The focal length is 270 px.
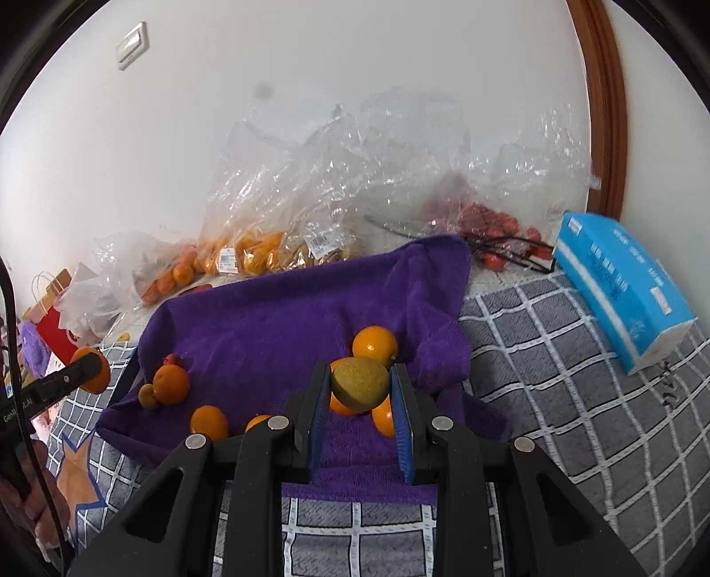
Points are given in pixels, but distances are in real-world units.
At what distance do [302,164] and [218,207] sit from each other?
0.144m

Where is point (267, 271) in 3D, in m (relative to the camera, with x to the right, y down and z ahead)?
(-0.128, -0.042, 0.361)

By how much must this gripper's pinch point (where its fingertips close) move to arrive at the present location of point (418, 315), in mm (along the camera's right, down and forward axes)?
(42, -27, 73)

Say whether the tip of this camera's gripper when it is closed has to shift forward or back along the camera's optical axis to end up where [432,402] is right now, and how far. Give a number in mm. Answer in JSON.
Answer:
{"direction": "back", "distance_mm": 37}

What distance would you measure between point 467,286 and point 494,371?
0.353ft

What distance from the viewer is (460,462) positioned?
0.060 m

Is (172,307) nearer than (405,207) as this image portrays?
No

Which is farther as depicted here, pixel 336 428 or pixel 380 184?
pixel 380 184

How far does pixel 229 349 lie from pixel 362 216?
203 mm

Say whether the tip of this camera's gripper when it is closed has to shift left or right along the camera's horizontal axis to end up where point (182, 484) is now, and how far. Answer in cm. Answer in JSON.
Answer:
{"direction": "left", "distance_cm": 4.6}

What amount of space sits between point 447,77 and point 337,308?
0.358 m

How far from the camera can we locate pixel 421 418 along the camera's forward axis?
0.265ft

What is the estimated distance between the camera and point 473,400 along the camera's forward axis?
16.9 cm

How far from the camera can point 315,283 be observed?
284 mm

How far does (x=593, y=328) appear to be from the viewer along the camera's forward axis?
0.167m

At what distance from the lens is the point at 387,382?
0.111 meters

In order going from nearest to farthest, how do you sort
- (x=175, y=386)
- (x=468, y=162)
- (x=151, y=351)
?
(x=175, y=386), (x=151, y=351), (x=468, y=162)

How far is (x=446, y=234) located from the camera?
10.22 inches

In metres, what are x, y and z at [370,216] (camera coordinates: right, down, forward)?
(0.011, -0.095, 0.292)

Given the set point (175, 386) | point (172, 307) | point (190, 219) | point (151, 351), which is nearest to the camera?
point (175, 386)

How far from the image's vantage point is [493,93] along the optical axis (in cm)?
28.2

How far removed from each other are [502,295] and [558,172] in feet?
0.693

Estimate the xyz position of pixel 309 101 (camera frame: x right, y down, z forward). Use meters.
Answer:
(-0.073, -0.290, 0.314)

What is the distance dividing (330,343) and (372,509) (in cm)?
14.2

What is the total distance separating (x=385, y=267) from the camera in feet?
0.878

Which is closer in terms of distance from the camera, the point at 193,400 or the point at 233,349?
the point at 193,400

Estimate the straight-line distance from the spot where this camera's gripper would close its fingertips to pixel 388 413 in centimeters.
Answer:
3.9
